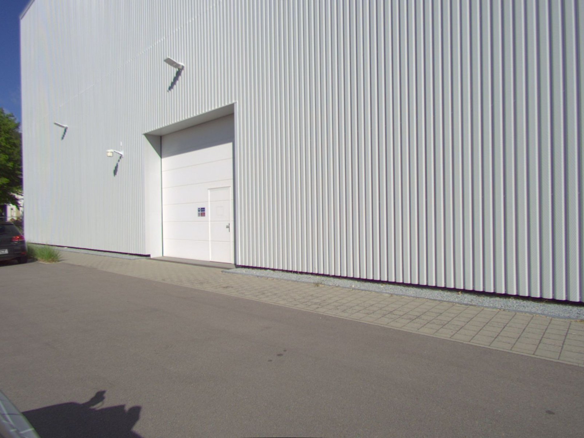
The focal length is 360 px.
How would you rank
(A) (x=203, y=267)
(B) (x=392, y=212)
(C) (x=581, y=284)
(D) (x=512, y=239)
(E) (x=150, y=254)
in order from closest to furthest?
(C) (x=581, y=284), (D) (x=512, y=239), (B) (x=392, y=212), (A) (x=203, y=267), (E) (x=150, y=254)

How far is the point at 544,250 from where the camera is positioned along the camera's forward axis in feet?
17.3

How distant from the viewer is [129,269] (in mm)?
10487

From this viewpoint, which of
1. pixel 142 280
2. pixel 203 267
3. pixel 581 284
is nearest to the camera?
pixel 581 284

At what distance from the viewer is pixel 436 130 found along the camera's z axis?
20.6 feet

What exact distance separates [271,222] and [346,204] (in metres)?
2.14

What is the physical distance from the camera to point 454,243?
6.03m

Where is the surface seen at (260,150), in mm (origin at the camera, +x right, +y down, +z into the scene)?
(-780, -1643, 9015)

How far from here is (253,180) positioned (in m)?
9.18

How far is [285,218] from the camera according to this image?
850 cm

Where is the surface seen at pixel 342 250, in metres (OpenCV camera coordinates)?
(1.04, 0.62, 7.49)

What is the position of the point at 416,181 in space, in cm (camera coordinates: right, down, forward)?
(220, -65, 646)

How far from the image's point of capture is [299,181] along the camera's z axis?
8.22 metres

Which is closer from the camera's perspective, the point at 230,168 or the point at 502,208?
the point at 502,208

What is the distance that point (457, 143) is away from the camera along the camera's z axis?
6.00 metres

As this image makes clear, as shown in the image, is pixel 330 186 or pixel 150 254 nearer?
pixel 330 186

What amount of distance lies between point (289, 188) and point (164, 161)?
6903 mm

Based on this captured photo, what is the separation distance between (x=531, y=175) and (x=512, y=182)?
0.25 m

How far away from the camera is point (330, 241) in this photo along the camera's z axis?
25.3 ft

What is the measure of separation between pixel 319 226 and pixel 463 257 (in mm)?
2908

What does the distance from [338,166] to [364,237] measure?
60.4 inches

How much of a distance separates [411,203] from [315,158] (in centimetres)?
234

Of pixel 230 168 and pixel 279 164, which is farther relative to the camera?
pixel 230 168
